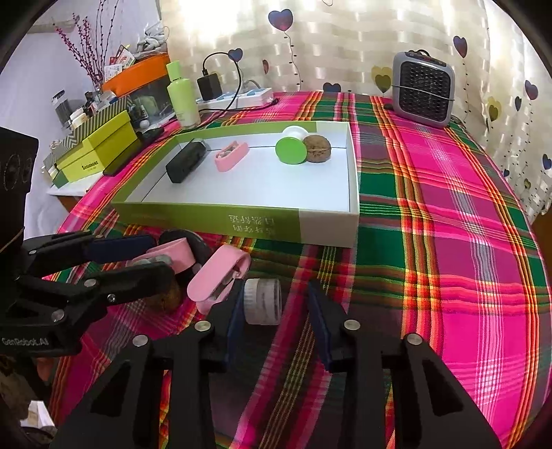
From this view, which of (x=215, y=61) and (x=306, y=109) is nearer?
(x=306, y=109)

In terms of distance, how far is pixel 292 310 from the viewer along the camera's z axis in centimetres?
12.5

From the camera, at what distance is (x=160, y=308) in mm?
121

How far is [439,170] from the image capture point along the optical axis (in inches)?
7.39

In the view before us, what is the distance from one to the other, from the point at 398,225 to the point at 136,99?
2.355ft

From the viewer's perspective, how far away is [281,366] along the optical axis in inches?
4.07

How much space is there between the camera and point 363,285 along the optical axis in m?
0.126

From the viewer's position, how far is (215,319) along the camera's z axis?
0.274ft

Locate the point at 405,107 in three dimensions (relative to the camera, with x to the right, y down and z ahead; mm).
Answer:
(228, -216, 271)

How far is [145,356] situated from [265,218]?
0.354ft

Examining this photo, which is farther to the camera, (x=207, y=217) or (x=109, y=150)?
(x=109, y=150)

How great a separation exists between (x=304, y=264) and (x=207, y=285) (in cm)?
6.6

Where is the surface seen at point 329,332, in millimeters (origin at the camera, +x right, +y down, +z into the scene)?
(22, 40, 76)

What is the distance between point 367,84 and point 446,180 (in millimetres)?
399

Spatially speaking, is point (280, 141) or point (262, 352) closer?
point (262, 352)

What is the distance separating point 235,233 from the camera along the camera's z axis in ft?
0.538

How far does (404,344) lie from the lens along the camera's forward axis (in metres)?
0.061

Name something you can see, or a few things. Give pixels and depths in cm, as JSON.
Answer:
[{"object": "pink case", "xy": [217, 273], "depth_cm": 12.4}, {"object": "white spool", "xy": [262, 301], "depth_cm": 10.6}, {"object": "grey heater", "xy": [423, 90], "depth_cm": 22.8}]
